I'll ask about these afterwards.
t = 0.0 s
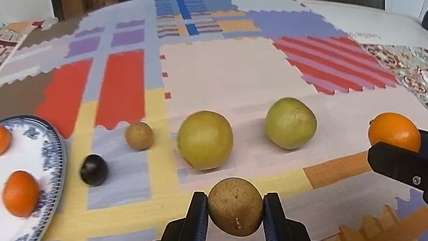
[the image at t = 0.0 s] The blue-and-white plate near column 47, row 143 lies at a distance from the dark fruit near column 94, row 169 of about 8.3 centimeters.
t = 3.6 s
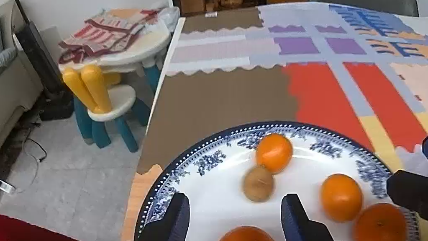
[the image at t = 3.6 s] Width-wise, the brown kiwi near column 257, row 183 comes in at 2.7 centimeters.
